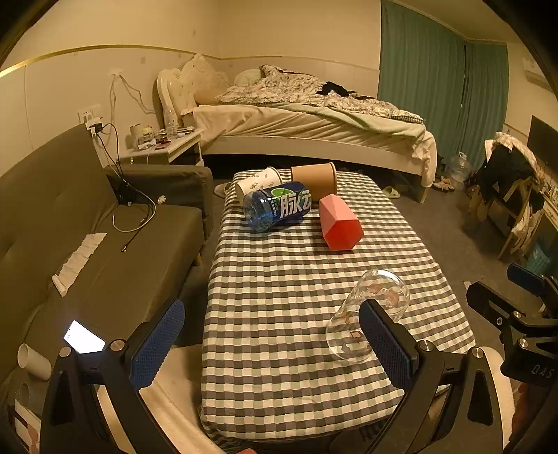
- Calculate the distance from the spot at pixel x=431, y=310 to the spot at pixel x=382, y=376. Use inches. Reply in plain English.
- Straight-line distance, the spot at pixel x=431, y=310 to the spot at pixel x=382, y=376: 5.4 in.
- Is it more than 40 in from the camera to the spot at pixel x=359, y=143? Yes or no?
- yes
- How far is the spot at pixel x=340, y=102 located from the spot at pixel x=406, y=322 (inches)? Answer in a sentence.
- The distance from the spot at pixel x=340, y=102 to the spot at pixel x=406, y=322 is 59.8 in.
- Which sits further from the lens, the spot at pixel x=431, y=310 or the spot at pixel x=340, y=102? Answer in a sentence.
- For the spot at pixel x=340, y=102 versus the spot at pixel x=431, y=310, the deeper object is the spot at pixel x=340, y=102.
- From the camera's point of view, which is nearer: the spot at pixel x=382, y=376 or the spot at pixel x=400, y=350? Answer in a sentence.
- The spot at pixel x=382, y=376 and the spot at pixel x=400, y=350 differ in depth, and the closer of them is the spot at pixel x=400, y=350.
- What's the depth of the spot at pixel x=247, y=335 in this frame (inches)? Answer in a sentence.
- The spot at pixel x=247, y=335 lies at roughly 9.2 in from the camera.
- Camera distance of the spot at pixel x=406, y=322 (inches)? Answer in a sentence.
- Looking through the camera, the spot at pixel x=406, y=322 is about 9.4 in away.
